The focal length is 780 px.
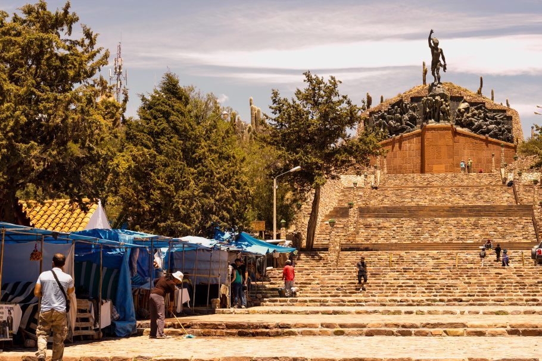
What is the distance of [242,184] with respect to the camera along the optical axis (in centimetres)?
3312

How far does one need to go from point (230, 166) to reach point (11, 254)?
18.8 metres

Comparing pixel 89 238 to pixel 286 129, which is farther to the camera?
pixel 286 129

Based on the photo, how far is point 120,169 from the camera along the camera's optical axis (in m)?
20.9

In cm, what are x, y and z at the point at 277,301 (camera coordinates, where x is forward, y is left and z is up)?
(2672, -21, -413)

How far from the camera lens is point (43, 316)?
11031 mm

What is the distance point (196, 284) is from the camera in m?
23.4

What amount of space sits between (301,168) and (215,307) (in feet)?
51.2

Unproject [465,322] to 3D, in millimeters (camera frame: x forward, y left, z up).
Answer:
(16719, -4158, -3044)

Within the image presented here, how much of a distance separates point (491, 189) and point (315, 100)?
58.5ft

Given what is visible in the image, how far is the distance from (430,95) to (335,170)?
3223 centimetres

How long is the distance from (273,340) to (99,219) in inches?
434

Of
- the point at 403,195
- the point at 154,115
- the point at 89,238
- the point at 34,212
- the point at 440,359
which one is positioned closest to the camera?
the point at 440,359

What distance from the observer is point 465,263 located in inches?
1265

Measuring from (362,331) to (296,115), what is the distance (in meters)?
23.1

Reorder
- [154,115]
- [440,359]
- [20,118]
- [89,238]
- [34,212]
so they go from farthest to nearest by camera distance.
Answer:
1. [154,115]
2. [34,212]
3. [20,118]
4. [89,238]
5. [440,359]

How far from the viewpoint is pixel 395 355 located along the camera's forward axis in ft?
40.0

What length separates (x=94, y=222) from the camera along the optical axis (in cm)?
2444

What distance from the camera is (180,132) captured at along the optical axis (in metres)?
33.0

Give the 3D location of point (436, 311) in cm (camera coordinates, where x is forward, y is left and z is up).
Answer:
(2141, -454, -360)

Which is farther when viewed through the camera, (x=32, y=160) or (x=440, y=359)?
(x=32, y=160)

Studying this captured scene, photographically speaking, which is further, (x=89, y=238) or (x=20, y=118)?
(x=20, y=118)

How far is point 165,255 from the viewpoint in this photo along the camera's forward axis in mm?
21188
